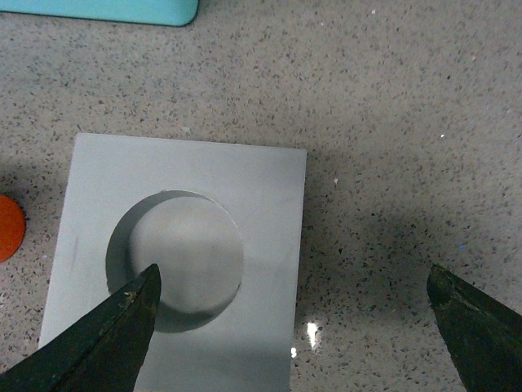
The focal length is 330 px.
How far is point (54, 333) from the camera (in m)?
0.112
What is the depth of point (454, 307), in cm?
8.7
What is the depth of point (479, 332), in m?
0.079
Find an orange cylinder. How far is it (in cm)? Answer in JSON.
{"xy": [9, 229], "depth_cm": 18.9}
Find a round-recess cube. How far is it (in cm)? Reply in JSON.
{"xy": [261, 205], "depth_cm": 11.7}
